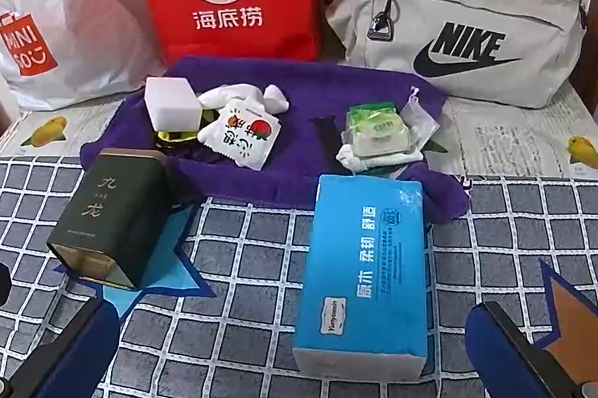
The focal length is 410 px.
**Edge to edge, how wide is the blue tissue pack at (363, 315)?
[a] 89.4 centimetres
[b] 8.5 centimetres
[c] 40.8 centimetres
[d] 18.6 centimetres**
b

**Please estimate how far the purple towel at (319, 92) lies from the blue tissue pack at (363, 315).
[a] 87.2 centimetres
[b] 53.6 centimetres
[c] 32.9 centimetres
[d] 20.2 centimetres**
c

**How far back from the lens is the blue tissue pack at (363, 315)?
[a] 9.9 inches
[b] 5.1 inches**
a

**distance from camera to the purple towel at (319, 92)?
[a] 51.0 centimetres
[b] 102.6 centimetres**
a

